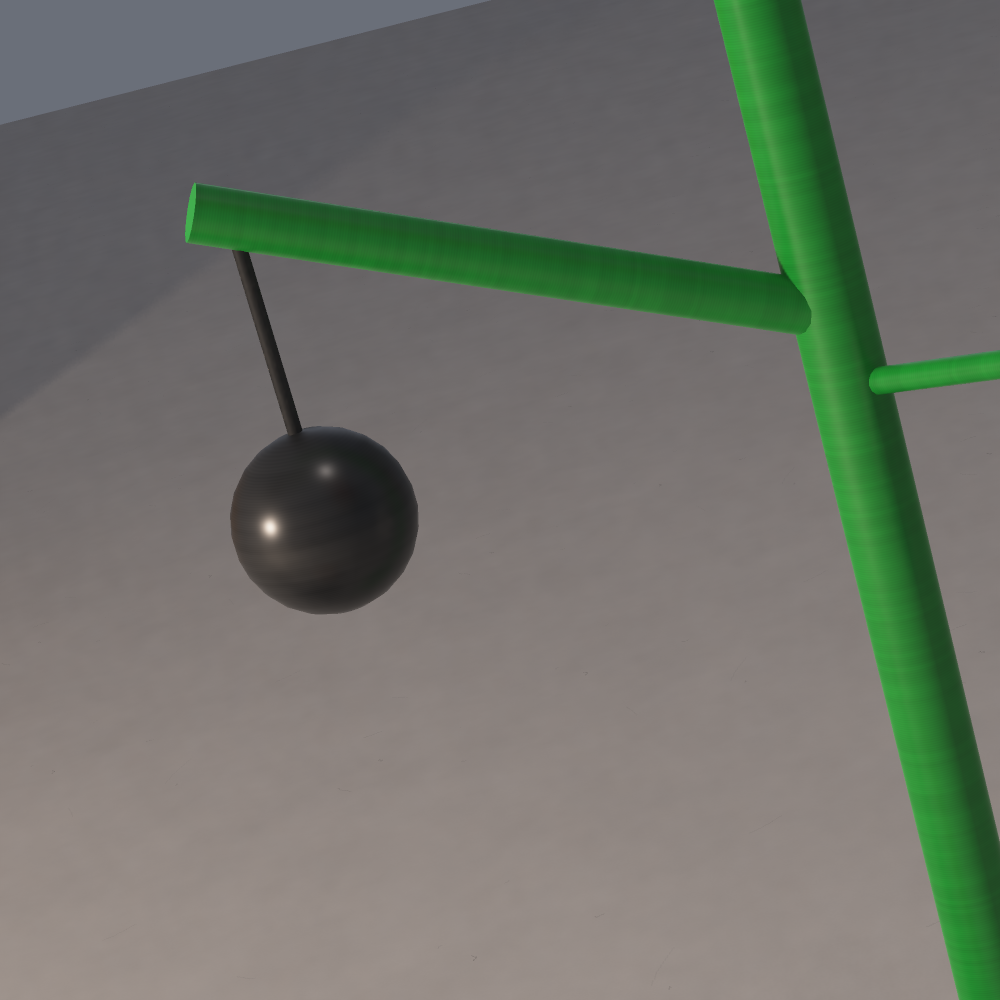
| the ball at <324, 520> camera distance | 58.7 cm |
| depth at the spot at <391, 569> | 59.9 cm |
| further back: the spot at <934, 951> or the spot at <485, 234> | The spot at <934, 951> |
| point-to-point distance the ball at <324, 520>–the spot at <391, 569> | 2.1 cm |
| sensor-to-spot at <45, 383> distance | 255.0 cm |
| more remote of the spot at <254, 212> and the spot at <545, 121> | The spot at <545, 121> |
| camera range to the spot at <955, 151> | 243.9 cm |
